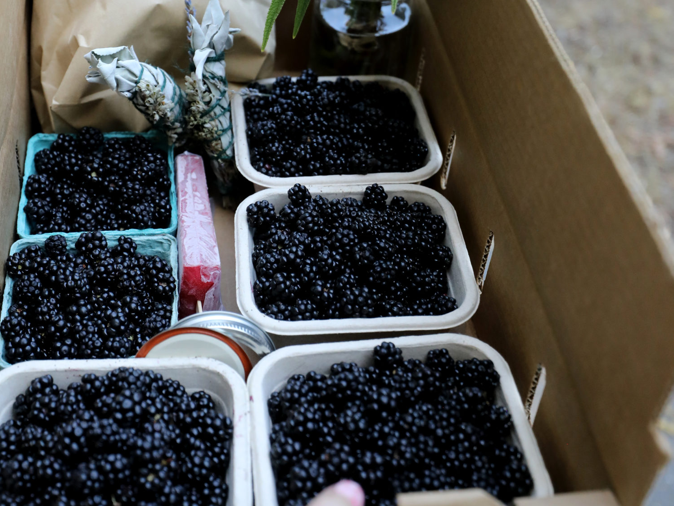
Input: For this image, determine the depth of the spot at (621, 335). Tell me briefly.
Output: About 18 inches.
Input: What's the range from the camera to the white sage smudge bundle at (211, 89)? Tell me briefly.
Output: 25 inches or so.
Input: Give me the depth of the pulp berry basket at (62, 376). Tell me briefly.
Output: About 21 inches from the camera.
Input: camera to the teal green berry basket at (143, 248) distance pls
Tell me briefly.
Output: Close to 24 inches.
Input: Which is nearer in depth, the spot at (311, 157) or the spot at (134, 496)? Answer in a sentence.
Output: The spot at (134, 496) is closest.
